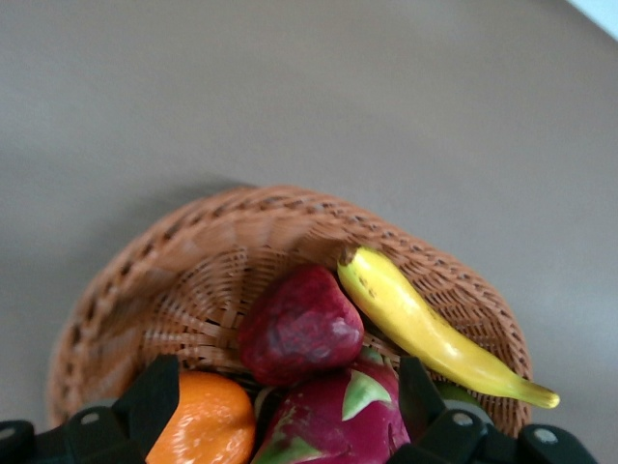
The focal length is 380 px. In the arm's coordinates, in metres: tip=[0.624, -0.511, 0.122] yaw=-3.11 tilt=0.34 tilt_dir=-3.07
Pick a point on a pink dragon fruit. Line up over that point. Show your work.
Pink dragon fruit: pixel (338, 416)
Going straight down, the gripper lands at: (259, 334)
Gap right in the image ≈ 0.036 m
Gap up in the image ≈ -0.041 m
Image right, in the arm's axes = (cos(yaw), sin(yaw)) = (cos(-3.11), sin(-3.11)) = (-1.000, -0.032)
Image up, in the arm's axes = (-sin(yaw), cos(yaw)) = (0.032, -1.000)
Move = gap right * image right + gap up * image up = 0.036 * (-1.000, -0.032) + (-0.041) * (0.032, -1.000) = (-0.037, 0.040) m
New position = tip + move = (0.624, -0.511) + (-0.037, 0.040) = (0.587, -0.471) m
Distance to move = sqrt((-0.037)^2 + 0.040^2) = 0.054 m
Lined up before the move (within 0.02 m)? 0.054 >= 0.02, so no
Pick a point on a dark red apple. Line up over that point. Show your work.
Dark red apple: pixel (299, 324)
Going straight down, the gripper lands at: (259, 334)
Gap right in the image ≈ 0.021 m
Gap up in the image ≈ 0.007 m
Image right, in the arm's axes = (cos(yaw), sin(yaw)) = (cos(-3.11), sin(-3.11)) = (-1.000, -0.032)
Image up, in the arm's axes = (-sin(yaw), cos(yaw)) = (0.032, -1.000)
Move = gap right * image right + gap up * image up = 0.021 * (-1.000, -0.032) + 0.007 * (0.032, -1.000) = (-0.021, -0.008) m
New position = tip + move = (0.624, -0.511) + (-0.021, -0.008) = (0.603, -0.519) m
Distance to move = sqrt((-0.021)^2 + (-0.008)^2) = 0.022 m
Lined up before the move (within 0.02 m)? 0.022 >= 0.02, so no
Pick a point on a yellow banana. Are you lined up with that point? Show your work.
Yellow banana: pixel (425, 329)
Going straight down, the gripper lands at: (259, 334)
Gap right in the image ≈ 0.114 m
Gap up in the image ≈ -0.011 m
Image right, in the arm's axes = (cos(yaw), sin(yaw)) = (cos(-3.11), sin(-3.11)) = (-1.000, -0.032)
Image up, in the arm's axes = (-sin(yaw), cos(yaw)) = (0.032, -1.000)
Move = gap right * image right + gap up * image up = 0.114 * (-1.000, -0.032) + (-0.011) * (0.032, -1.000) = (-0.114, 0.007) m
New position = tip + move = (0.624, -0.511) + (-0.114, 0.007) = (0.510, -0.504) m
Distance to move = sqrt((-0.114)^2 + 0.007^2) = 0.114 m
Lined up (within 0.02 m)? 0.114 >= 0.02, so no
